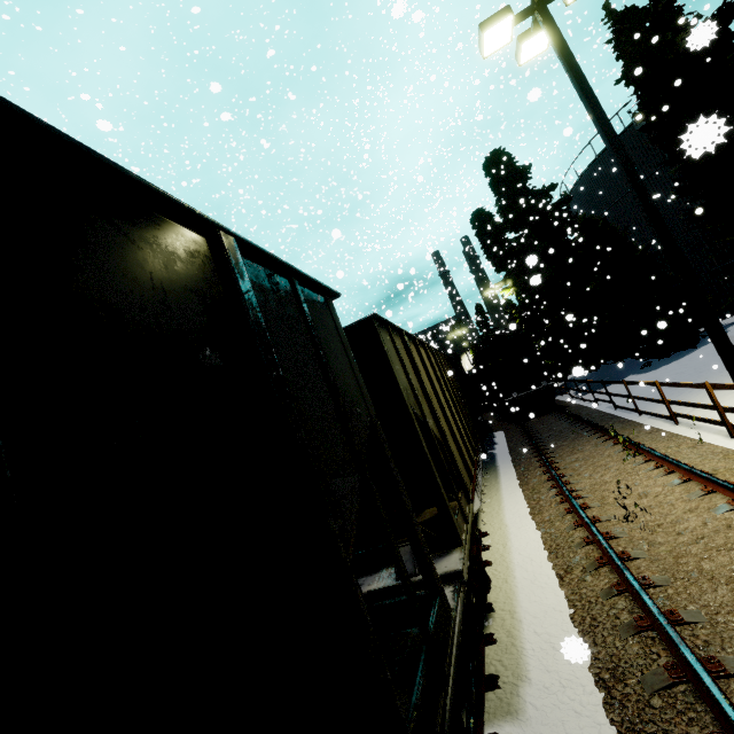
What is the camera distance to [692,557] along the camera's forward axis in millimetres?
4762

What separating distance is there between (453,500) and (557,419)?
574 inches

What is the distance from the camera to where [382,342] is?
450 cm

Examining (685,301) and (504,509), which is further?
(685,301)

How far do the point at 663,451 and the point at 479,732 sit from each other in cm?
795

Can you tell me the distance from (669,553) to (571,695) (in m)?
2.66

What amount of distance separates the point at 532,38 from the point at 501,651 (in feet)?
37.9

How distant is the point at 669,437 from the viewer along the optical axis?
31.5 feet

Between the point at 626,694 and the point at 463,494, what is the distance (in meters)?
2.55

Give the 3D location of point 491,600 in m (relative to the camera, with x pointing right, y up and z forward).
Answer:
(1.84, -3.45, 5.43)

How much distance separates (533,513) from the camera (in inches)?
323

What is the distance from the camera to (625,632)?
158 inches

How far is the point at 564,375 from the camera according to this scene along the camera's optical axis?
92.0ft

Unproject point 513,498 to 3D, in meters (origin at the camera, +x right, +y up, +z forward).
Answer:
(3.79, -3.41, 9.52)

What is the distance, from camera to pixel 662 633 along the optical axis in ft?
12.2

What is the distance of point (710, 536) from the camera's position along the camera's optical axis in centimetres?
504

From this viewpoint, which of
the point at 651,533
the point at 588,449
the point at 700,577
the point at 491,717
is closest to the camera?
the point at 491,717

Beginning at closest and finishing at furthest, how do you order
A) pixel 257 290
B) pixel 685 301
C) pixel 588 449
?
1. pixel 257 290
2. pixel 588 449
3. pixel 685 301

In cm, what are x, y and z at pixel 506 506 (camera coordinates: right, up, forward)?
(343, -343, 904)

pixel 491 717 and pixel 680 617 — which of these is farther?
pixel 680 617

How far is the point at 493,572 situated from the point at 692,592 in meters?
2.67

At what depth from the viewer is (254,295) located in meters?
1.89

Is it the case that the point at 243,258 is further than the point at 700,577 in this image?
No
